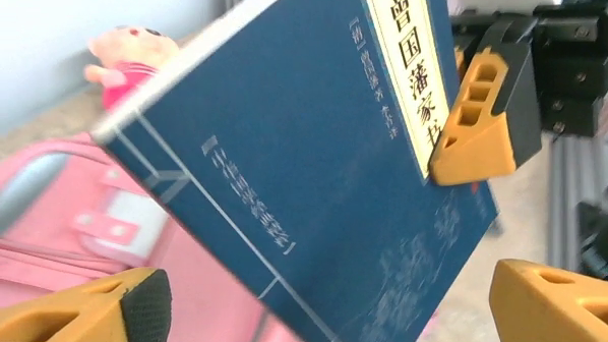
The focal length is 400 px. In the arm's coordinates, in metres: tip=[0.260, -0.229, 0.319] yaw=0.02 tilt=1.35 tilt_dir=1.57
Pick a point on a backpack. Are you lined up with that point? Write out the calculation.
Backpack: pixel (61, 230)
Spot straight below the gripper: below the image
Gap right in the image ~ -0.229 m
Gap up in the image ~ 0.182 m
Image right, in the arm's axes = (cos(yaw), sin(yaw)) = (cos(0.02), sin(0.02)) = (1.000, 0.020)
Image up, in the arm's axes = (-sin(yaw), cos(yaw)) = (-0.020, 1.000)
Move = gap right * image right + gap up * image up = -0.229 * (1.000, 0.020) + 0.182 * (-0.020, 1.000) = (-0.233, 0.177) m
New position = tip + move = (0.260, -0.229) + (-0.233, 0.177) = (0.027, -0.052) m
Distance to move = sqrt((-0.233)**2 + 0.177**2) = 0.293 m
Lined up (within 0.02 m)? 0.293 >= 0.02, so no
